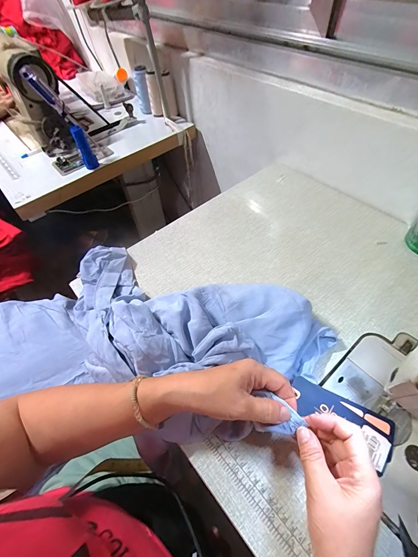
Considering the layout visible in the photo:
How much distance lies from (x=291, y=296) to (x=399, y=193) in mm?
323

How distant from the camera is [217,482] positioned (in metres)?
0.29

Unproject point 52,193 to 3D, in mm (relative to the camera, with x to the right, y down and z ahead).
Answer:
(-375, -204, 644)

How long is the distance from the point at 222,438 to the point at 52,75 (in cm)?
84.5

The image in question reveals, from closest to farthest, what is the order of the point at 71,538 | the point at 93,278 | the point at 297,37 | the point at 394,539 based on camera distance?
the point at 71,538 < the point at 394,539 < the point at 93,278 < the point at 297,37

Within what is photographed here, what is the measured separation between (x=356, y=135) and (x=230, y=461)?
0.56 metres

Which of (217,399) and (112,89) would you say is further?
(112,89)

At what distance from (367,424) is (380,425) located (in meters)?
0.01

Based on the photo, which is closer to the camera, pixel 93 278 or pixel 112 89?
pixel 93 278

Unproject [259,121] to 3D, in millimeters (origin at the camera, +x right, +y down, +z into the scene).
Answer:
(117, -365, 627)

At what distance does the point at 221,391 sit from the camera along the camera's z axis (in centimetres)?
26.4

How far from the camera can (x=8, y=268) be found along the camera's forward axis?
2.602 ft

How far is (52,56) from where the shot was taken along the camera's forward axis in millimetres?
966

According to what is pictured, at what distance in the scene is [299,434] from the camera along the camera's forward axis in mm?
265

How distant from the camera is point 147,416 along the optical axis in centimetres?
28.8

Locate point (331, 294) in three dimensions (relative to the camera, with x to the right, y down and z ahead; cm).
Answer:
(19.3, 2.6, 42.5)

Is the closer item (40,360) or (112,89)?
(40,360)

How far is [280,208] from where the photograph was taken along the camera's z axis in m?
0.55

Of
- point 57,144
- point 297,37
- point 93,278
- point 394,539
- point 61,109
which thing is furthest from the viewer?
point 57,144

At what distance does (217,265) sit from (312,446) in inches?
11.70

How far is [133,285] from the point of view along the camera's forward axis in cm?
44.6

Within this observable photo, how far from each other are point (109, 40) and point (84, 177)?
633 millimetres

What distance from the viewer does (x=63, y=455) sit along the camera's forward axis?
309 mm
